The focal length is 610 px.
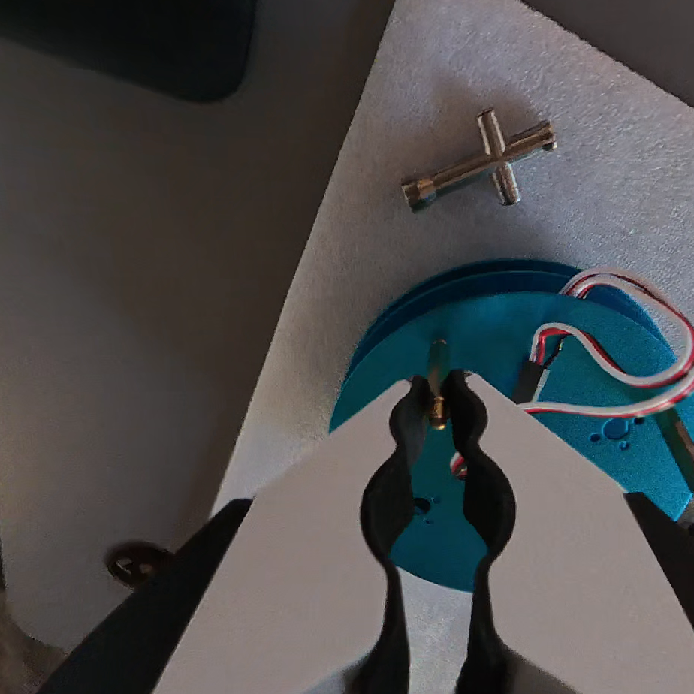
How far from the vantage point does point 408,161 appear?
19.1 centimetres

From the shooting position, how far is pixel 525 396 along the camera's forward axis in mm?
169

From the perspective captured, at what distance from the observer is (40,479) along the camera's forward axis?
27.5 cm

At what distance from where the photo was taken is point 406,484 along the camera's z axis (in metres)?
0.104

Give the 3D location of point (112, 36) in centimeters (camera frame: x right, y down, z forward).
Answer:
(-5.5, -7.5, 17.6)

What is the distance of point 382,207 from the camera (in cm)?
19.8

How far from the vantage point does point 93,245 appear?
0.222 meters

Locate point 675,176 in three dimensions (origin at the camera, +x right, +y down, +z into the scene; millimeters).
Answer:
(102, -51, 179)

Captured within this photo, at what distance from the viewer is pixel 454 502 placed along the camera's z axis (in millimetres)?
196

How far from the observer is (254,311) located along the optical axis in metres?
0.224

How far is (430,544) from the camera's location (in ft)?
0.677

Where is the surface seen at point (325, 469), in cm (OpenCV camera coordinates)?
(-0.3, 2.1, 10.1)
